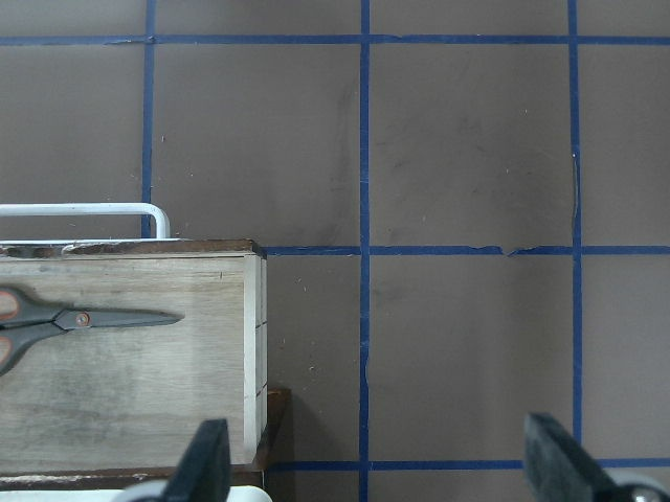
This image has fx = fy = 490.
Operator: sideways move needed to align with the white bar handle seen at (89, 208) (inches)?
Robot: From here, 8.4 inches to the left.
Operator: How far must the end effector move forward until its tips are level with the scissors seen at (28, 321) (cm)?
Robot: Around 24.6 centimetres forward.
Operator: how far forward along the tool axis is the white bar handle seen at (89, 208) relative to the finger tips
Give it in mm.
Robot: Roughly 238 millimetres.
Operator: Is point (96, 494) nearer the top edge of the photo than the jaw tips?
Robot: No.
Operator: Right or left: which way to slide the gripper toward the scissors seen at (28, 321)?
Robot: Left, judging by the image.
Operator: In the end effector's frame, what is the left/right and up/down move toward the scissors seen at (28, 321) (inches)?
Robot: It's 10.8 inches to the left and 1.0 inches down in the gripper's frame.
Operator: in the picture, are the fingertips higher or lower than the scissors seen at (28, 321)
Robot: In the picture, the fingertips appear lower than the scissors seen at (28, 321).
